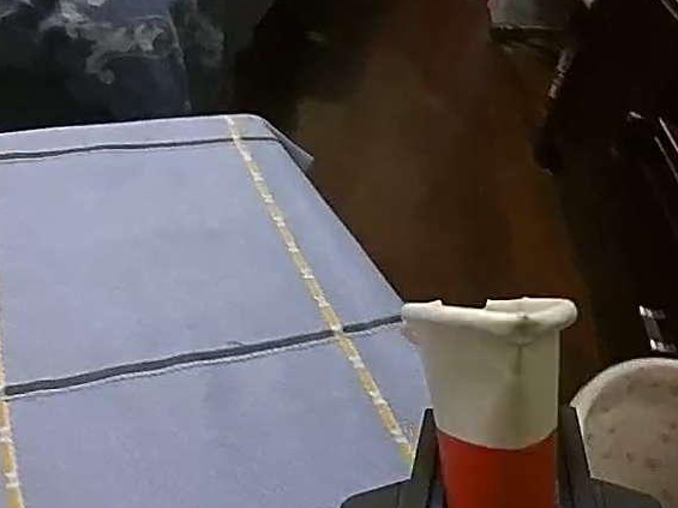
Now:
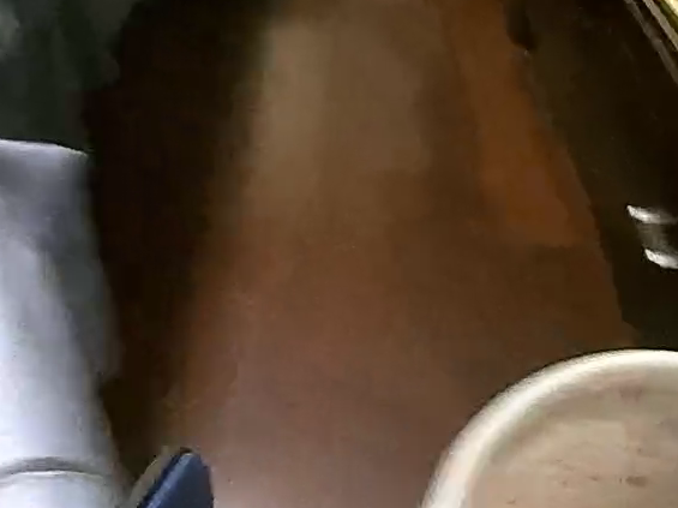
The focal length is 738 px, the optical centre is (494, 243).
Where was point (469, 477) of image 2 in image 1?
[590, 406]
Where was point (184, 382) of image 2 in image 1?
hidden
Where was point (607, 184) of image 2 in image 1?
[611, 285]
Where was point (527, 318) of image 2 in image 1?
hidden
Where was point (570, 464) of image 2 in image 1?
[619, 438]
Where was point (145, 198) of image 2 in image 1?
hidden
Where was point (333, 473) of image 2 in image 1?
hidden
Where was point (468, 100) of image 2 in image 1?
[495, 201]
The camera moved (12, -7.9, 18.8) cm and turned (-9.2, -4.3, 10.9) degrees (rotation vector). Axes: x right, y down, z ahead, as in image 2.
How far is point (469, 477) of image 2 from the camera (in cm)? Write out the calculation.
Match in image 1: (590, 406)
Lens distortion: too large to triangulate
Depth by eye ~ 28.5 cm
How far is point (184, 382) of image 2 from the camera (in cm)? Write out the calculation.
Match in image 1: hidden, so can't triangulate
Depth by eye ~ 78.2 cm
